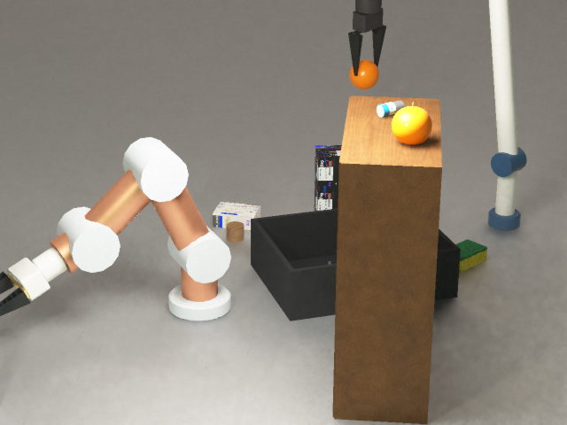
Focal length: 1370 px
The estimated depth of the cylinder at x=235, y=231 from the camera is 3.37m.
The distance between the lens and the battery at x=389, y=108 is 2.65m.
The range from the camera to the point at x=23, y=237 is 3.40m.
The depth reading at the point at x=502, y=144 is 3.40m.
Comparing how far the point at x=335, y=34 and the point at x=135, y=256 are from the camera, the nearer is the point at x=135, y=256.
